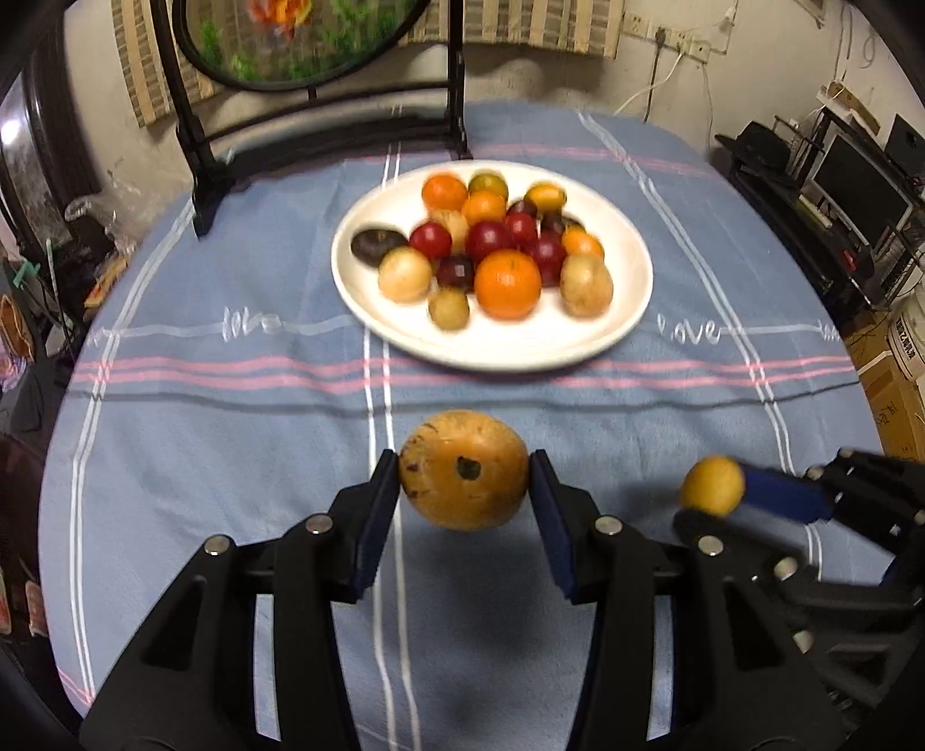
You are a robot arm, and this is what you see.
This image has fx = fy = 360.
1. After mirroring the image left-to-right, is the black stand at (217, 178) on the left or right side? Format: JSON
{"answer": "right"}
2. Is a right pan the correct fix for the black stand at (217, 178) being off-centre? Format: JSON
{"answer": "no"}
